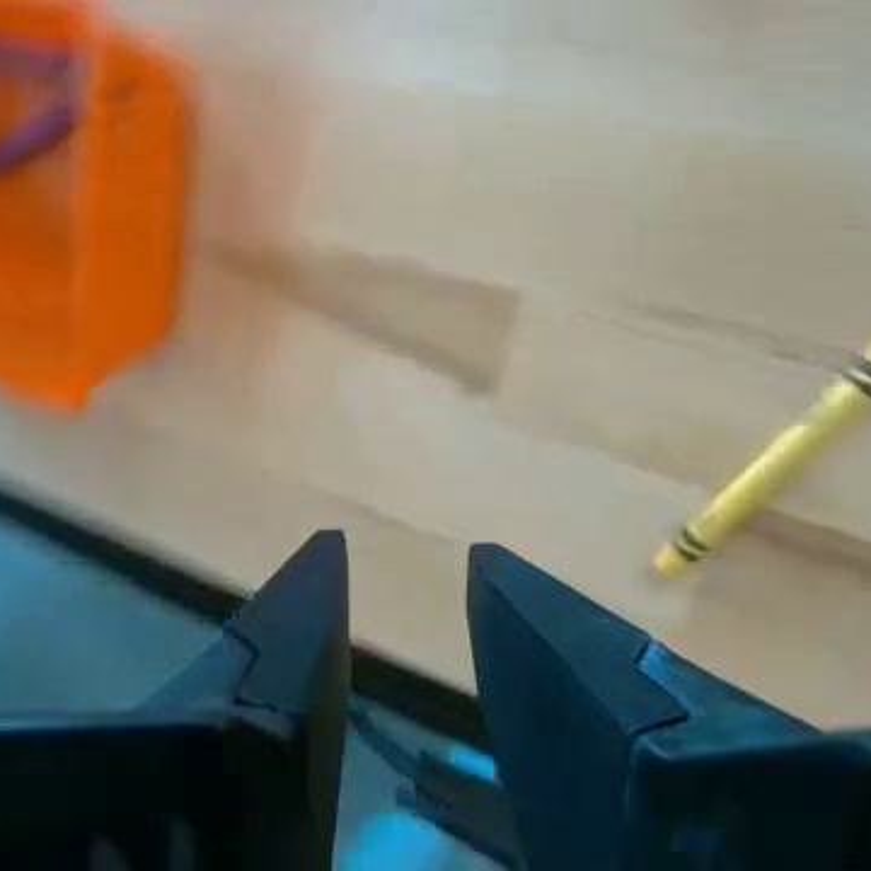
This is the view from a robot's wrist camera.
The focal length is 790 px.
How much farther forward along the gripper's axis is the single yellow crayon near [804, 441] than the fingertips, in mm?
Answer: approximately 90 mm
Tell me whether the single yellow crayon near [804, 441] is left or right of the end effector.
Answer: right
